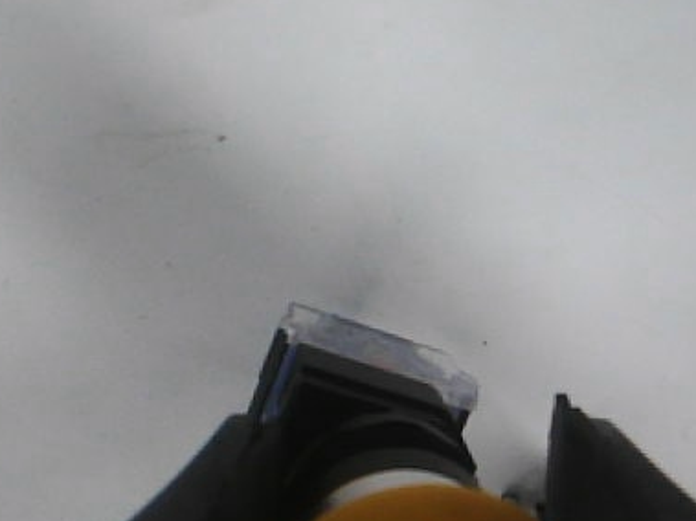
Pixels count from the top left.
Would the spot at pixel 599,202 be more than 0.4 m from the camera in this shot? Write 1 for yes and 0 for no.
0
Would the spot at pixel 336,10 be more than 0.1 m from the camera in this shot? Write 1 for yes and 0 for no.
1
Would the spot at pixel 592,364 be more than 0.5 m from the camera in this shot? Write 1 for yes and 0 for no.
0
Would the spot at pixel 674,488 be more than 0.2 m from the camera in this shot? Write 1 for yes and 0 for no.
0
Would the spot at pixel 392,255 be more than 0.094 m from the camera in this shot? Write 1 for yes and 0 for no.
1
